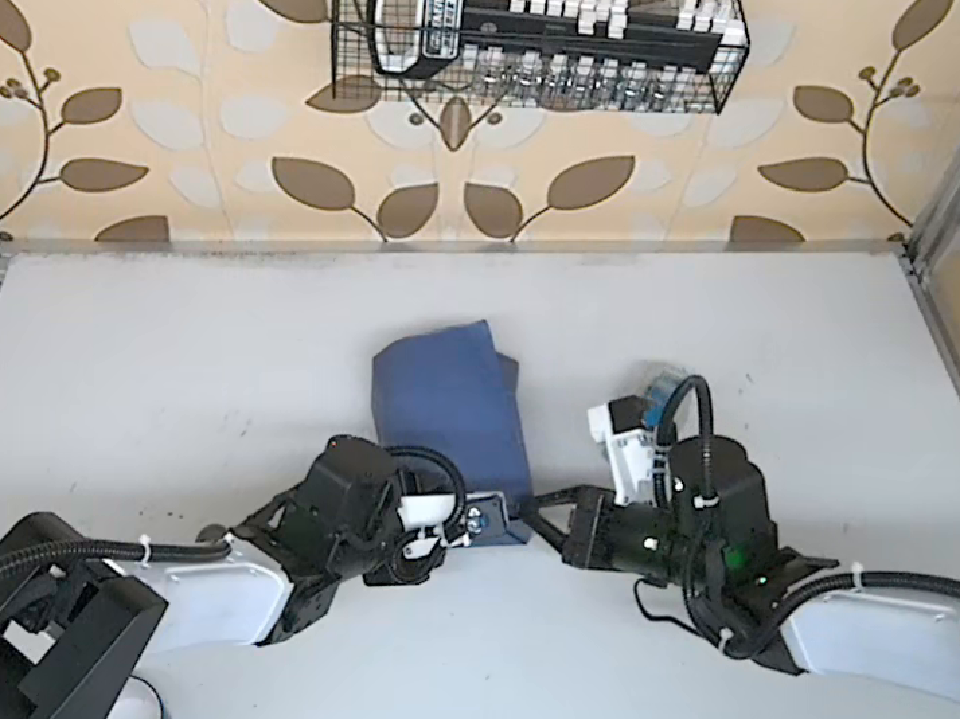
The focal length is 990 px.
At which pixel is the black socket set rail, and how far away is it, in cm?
(422, 12), 85.0 cm
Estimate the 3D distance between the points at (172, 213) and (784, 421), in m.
0.755
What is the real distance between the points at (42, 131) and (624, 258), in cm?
70.6
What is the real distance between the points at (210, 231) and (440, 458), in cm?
56.5
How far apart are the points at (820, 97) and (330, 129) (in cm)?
54.6
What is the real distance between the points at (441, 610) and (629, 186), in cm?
56.7
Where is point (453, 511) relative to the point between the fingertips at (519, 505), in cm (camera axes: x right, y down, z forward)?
-6.5, -1.1, -9.5
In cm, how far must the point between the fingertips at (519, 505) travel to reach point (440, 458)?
12.1
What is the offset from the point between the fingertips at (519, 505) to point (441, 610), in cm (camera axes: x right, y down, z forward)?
-6.8, 10.5, 4.0
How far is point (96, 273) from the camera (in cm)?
121.8
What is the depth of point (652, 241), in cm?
126.1
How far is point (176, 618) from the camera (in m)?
0.558
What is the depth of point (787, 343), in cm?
113.6
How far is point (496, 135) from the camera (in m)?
1.129
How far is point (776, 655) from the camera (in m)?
0.672
